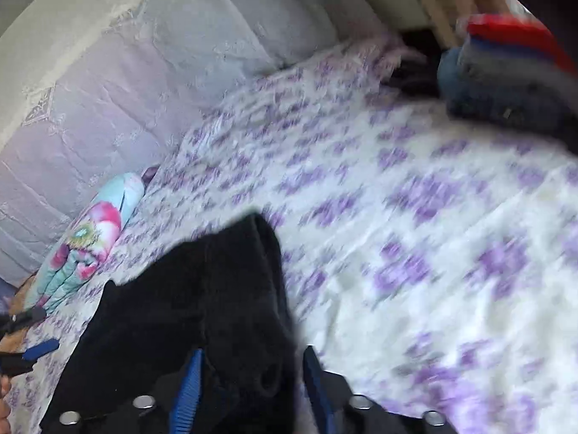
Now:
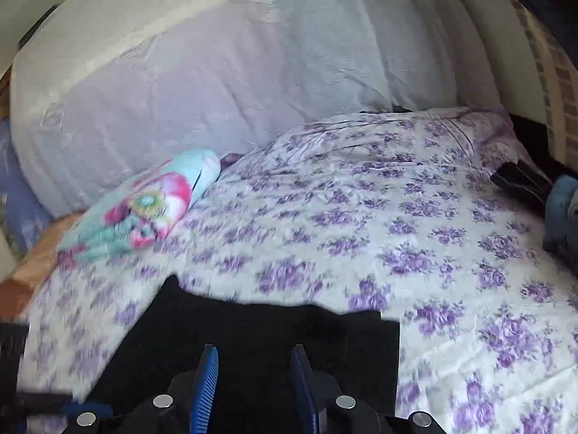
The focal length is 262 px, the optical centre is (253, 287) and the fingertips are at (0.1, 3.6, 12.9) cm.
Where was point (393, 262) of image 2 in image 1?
[288, 186]
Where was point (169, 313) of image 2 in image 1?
[107, 307]
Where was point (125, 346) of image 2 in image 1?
[78, 351]
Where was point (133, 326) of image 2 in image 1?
[82, 334]
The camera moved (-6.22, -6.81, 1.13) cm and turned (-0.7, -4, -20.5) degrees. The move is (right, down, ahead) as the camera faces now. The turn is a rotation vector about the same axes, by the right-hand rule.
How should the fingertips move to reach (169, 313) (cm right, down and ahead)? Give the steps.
Same point in image 1: (107, 307)
Lens distortion: noticeable, but triangulation still works here
Without the rotation = (107, 307) rotated by (0.7, 4, 20.5) degrees = (132, 256)
Parallax in y = 256 - 313 = -57 px
Pixels from centre = 256 - 287 = -31 px
Depth = (focal length · move down - pixels from centre · move ahead) / parallax = (262 · (-6.81) - (-31) · 1.13) / (-57) = (-1784.22 - (-35.03)) / (-57) = -1749.19 / (-57) = 30.7 cm
Right of the camera ≈ -10.3 cm
Down from the camera ≈ 3.1 cm
Offset = (right, down, depth) - fingertips = (-10.3, 3.1, 30.7) - (0.1, 3.6, 12.9) = (-10.4, -0.5, 17.8) cm
If I closed now, would that point be between the fingertips? no
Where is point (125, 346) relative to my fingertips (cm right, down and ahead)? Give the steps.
Same point in image 1: (78, 351)
Lens distortion: too large to triangulate
Depth by eye ≈ 28.0 cm
Right of the camera ≈ -15.3 cm
Down from the camera ≈ 7.0 cm
Offset = (right, down, depth) - fingertips = (-15.3, 7.0, 28.0) - (0.1, 3.6, 12.9) = (-15.4, 3.4, 15.1) cm
If I closed now, would that point be between the fingertips? no
